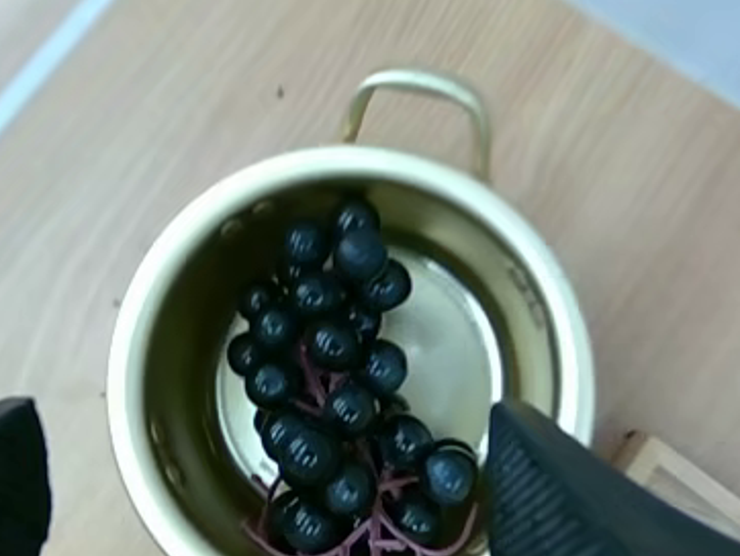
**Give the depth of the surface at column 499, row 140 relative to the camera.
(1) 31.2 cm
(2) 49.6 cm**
(1)

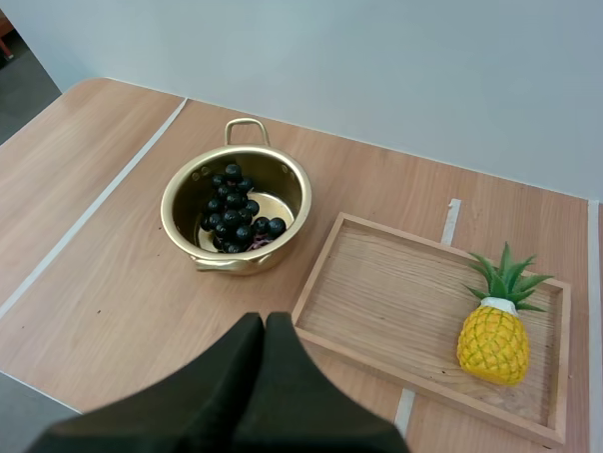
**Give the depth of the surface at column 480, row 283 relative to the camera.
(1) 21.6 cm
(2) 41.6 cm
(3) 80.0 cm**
(2)

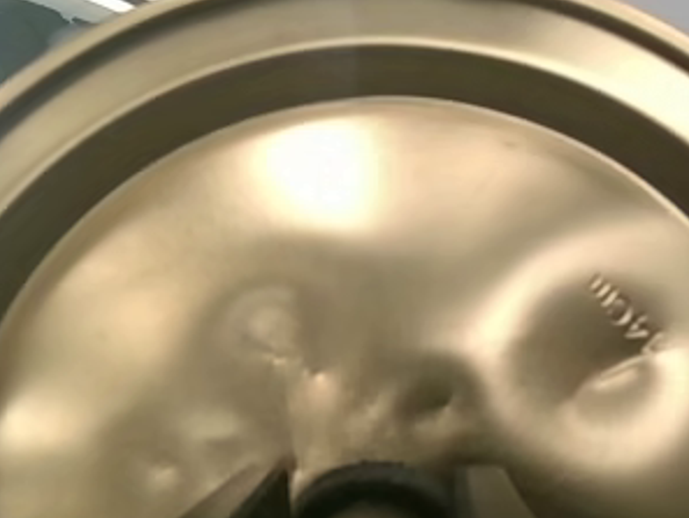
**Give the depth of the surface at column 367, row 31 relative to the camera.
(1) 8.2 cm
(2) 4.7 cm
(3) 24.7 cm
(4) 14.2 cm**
(4)

